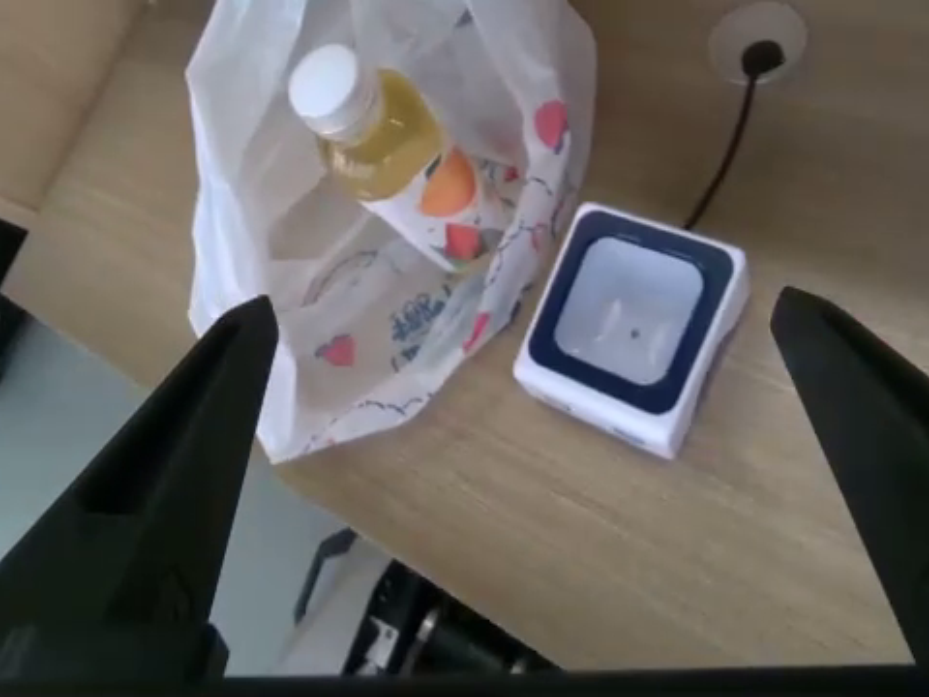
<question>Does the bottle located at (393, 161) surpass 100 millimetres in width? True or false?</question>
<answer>False.</answer>
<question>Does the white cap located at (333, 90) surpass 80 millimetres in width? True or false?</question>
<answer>False.</answer>
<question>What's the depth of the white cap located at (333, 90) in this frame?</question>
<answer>279 millimetres.</answer>
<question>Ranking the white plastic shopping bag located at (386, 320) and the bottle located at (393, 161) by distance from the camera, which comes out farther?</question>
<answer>The white plastic shopping bag.</answer>
